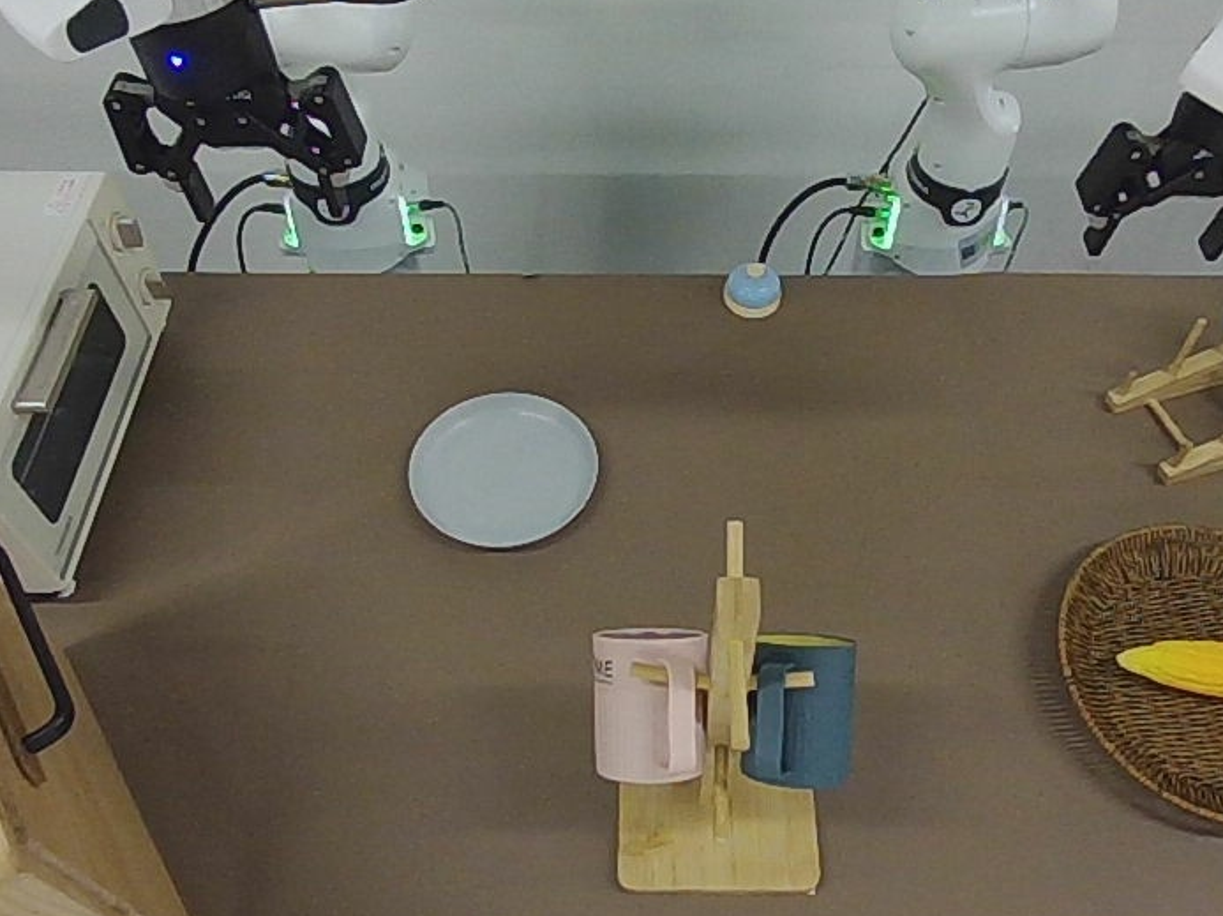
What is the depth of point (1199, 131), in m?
0.690
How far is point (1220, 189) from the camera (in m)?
0.745
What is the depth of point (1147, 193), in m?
0.741
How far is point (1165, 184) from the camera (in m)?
0.733
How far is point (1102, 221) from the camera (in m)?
0.771
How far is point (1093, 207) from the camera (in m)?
0.751
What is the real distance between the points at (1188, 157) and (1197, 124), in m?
0.032
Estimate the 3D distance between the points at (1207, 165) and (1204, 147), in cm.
3.7
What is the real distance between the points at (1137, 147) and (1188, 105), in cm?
3.8
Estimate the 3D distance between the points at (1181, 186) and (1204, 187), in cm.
2.5
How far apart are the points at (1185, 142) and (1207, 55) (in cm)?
9.7
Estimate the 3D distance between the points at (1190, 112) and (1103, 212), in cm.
8.8
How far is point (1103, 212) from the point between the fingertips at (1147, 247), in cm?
7.1
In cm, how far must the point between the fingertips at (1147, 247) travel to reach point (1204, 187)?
7.1
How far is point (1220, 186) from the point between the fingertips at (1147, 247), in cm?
7.4
